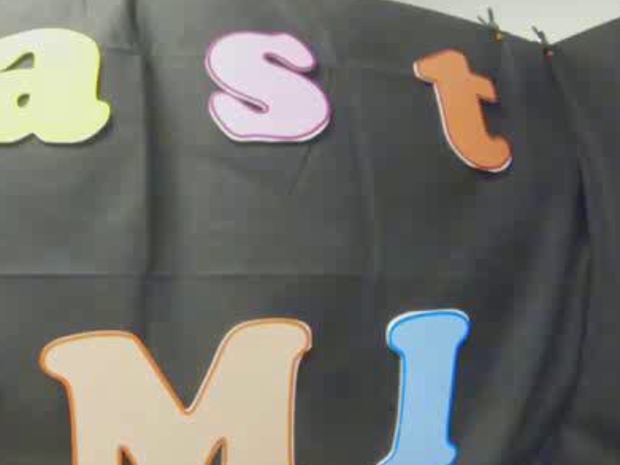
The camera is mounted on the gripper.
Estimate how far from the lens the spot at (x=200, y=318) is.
67.6 cm

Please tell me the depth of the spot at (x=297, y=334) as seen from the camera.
72.1 cm

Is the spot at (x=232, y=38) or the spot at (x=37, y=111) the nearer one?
The spot at (x=37, y=111)

